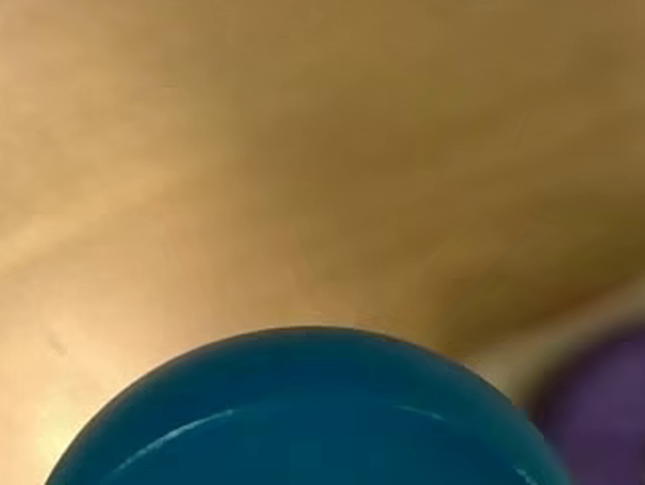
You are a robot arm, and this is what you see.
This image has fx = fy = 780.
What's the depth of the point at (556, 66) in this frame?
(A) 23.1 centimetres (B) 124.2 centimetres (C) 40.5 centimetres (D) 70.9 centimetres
A
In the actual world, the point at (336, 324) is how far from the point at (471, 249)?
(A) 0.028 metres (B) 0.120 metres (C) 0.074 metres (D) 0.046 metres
D
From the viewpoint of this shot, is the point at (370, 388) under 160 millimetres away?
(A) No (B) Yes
B
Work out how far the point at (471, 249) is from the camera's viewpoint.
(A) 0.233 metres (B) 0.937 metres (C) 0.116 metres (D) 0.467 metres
A
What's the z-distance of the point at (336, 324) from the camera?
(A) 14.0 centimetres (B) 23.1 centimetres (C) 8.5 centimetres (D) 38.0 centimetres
B
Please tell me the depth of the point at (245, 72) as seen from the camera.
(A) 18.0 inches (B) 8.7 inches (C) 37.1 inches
B
